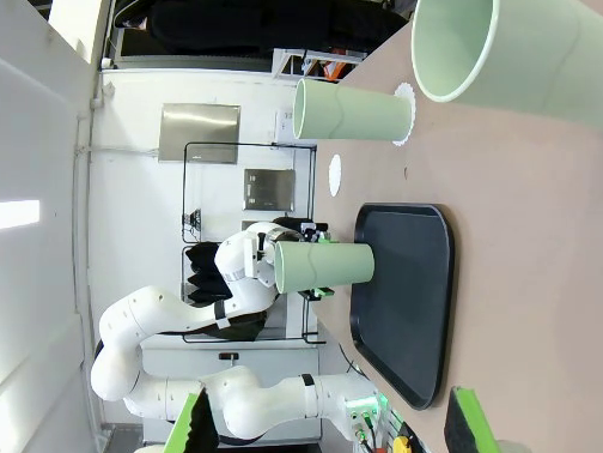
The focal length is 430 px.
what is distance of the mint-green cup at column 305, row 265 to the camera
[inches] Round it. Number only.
27

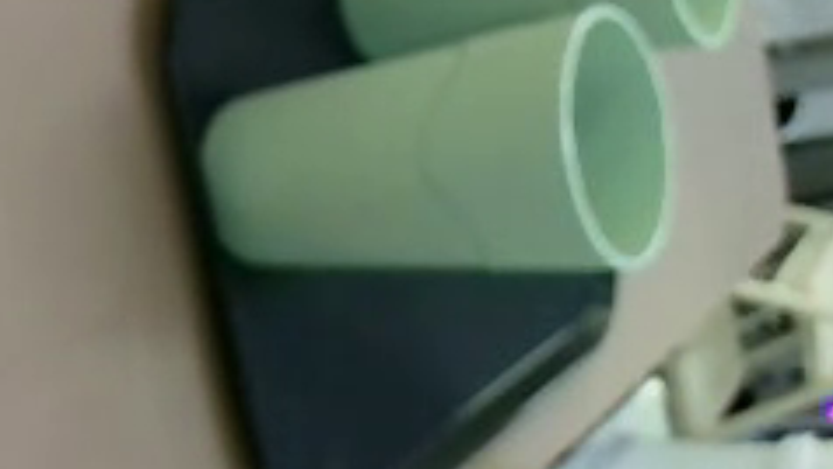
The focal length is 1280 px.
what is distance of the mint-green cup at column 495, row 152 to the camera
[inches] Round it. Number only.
16

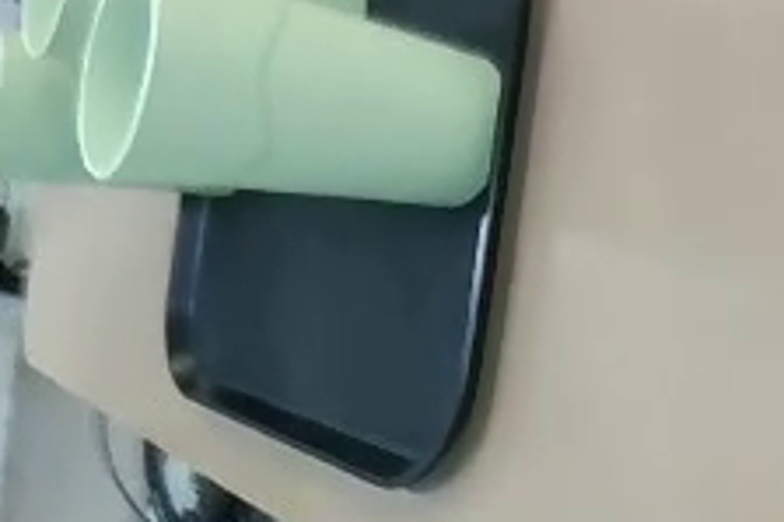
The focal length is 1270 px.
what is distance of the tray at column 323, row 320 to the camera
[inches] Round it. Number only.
25

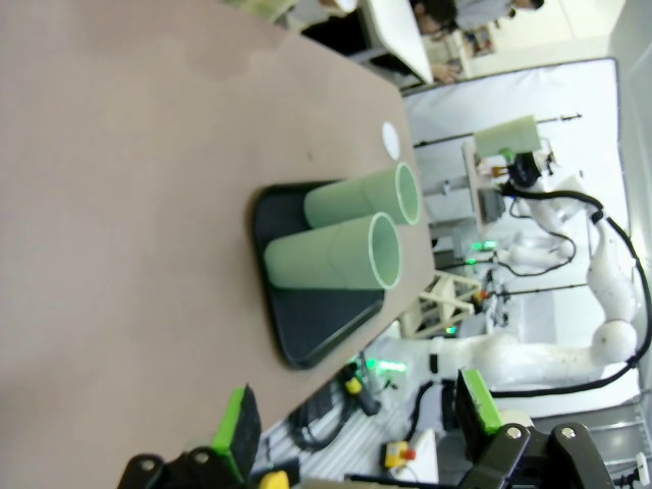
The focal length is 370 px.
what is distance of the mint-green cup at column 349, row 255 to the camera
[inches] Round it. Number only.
16

